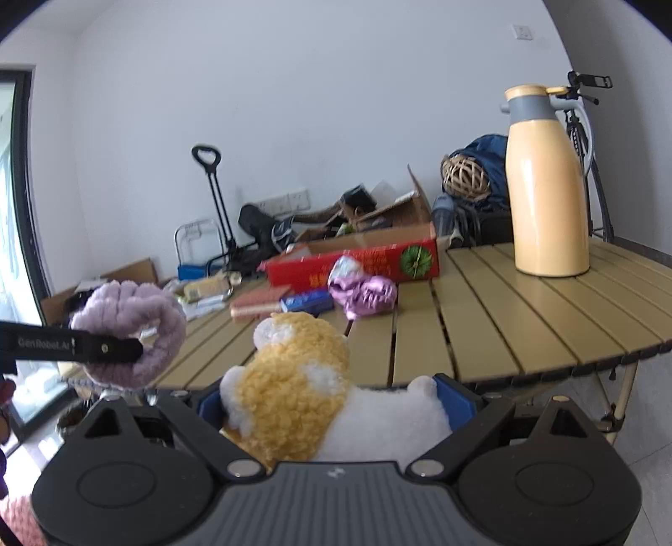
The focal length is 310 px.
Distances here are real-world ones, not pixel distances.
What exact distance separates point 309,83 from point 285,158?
14.97 inches

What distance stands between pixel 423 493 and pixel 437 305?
0.40 m

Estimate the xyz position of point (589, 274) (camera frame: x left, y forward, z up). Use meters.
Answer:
(-0.408, 0.384, 0.045)

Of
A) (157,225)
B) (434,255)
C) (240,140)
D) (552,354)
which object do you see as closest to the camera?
(552,354)

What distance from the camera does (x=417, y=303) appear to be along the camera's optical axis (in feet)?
1.47

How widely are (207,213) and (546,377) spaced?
1562 mm

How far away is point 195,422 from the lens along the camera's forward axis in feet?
0.24

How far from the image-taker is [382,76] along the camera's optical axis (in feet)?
3.57

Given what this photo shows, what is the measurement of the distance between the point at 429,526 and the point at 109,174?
2.20 m

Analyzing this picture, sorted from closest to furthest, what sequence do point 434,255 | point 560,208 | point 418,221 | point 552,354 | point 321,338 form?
point 321,338 < point 552,354 < point 560,208 < point 434,255 < point 418,221

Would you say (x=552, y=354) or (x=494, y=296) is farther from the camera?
(x=494, y=296)

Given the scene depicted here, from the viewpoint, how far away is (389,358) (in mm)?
313

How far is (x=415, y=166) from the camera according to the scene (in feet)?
3.94

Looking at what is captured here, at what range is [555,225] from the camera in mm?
384

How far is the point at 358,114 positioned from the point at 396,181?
1.133 ft

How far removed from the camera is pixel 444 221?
857mm

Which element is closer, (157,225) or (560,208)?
(560,208)

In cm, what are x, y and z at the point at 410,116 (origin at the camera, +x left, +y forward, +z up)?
(-30.8, 113.1, 79.1)

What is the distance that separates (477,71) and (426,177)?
0.59 m

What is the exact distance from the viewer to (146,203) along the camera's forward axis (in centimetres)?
147.3

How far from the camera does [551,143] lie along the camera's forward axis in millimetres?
347

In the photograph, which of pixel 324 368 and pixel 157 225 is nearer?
pixel 324 368

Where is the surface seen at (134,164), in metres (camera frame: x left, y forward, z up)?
(1.192, 1.409, 0.808)
